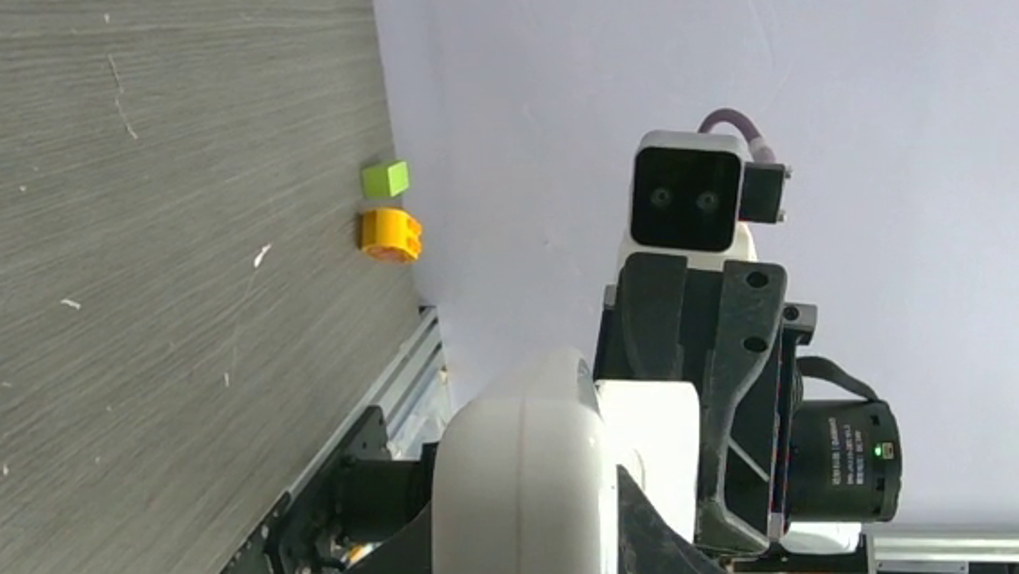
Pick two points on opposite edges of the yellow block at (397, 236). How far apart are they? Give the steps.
Real span ≈ 5.0 cm
Edge pixels: (363, 234), (422, 238)
Span in the image = √((422 - 363)² + (238 - 234)²) = 59 px
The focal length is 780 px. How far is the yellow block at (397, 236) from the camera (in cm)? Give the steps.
Depth = focal length · real span / span in the image = 780 · 5.0 / 59 = 66.1 cm
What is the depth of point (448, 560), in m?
0.064
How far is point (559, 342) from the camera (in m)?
0.842
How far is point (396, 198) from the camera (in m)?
0.736
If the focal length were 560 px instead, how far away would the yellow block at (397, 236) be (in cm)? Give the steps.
Depth = focal length · real span / span in the image = 560 · 5.0 / 59 = 47.5 cm
